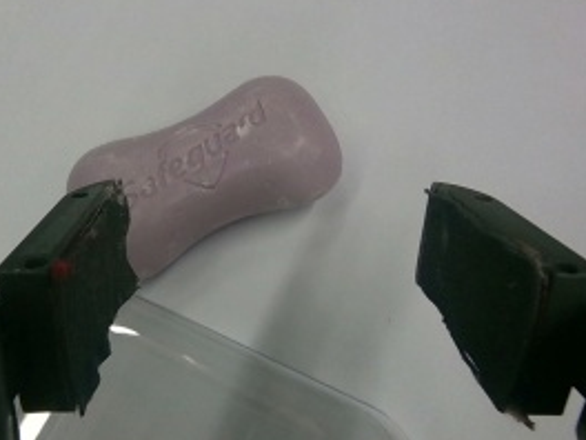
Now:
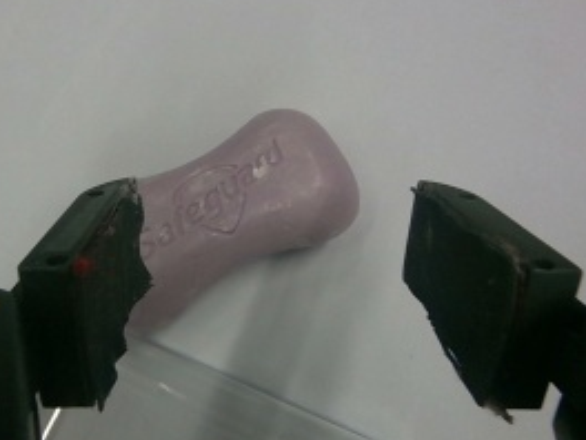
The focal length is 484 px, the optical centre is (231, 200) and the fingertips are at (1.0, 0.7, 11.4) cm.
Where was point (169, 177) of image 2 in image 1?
[155, 136]
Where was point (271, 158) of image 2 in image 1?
[255, 119]
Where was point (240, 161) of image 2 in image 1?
[225, 120]
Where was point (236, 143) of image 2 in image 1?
[221, 105]
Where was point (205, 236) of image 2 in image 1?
[187, 190]
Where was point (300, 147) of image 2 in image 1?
[284, 109]
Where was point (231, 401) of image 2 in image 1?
[228, 363]
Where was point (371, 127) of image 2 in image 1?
[360, 98]
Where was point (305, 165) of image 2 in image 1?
[287, 125]
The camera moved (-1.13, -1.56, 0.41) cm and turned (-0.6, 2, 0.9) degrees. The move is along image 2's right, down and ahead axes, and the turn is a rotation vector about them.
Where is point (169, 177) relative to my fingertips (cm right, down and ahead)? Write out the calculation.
Match in image 1: (155, 136)
Lens distortion: small
With the camera's turn undone = (155, 136) rotated by (0.6, -2, -0.9) degrees = (136, 132)
Disparity in y = 132 - 177 = -45 px
Pixels from centre = 132 - 200 = -68 px
Depth = (focal length · move down - pixels from centre · move ahead) / disparity = (484 · (-1.56) - (-68) · 0.41) / (-45) = (-755.04 - (-27.88)) / (-45) = -727.16 / (-45) = 16.2 cm
Right of the camera = (x - centre x) · depth / focal length = (169 - 231) · 16.2 / 484 = -2.1 cm
Down from the camera = (y - centre y) · depth / focal length = (177 - 200) · 16.2 / 484 = -0.8 cm
From the fingertips = (right, down, depth) - fingertips = (-2.1, -0.8, 16.2) - (1.0, 0.7, 11.4) = (-3.1, -1.5, 4.8) cm
Between the fingers? no
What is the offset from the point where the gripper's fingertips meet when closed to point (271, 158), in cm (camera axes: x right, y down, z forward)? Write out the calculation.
Match in image 1: (255, 119)
Lens distortion: small
With the camera's turn undone = (255, 119) rotated by (0.6, -2, -0.9) degrees = (237, 114)
Disparity in y = 114 - 158 = -44 px
Pixels from centre = 114 - 200 = -86 px
Depth = (focal length · move down - pixels from centre · move ahead) / disparity = (484 · (-1.56) - (-86) · 0.41) / (-44) = (-755.04 - (-35.26)) / (-44) = -719.78 / (-44) = 16.4 cm
Right of the camera = (x - centre x) · depth / focal length = (271 - 231) · 16.4 / 484 = 1.4 cm
Down from the camera = (y - centre y) · depth / focal length = (158 - 200) · 16.4 / 484 = -1.4 cm
From the fingertips = (right, down, depth) - fingertips = (1.4, -1.4, 16.4) - (1.0, 0.7, 11.4) = (0.4, -2.1, 5.0) cm
Between the fingers? no
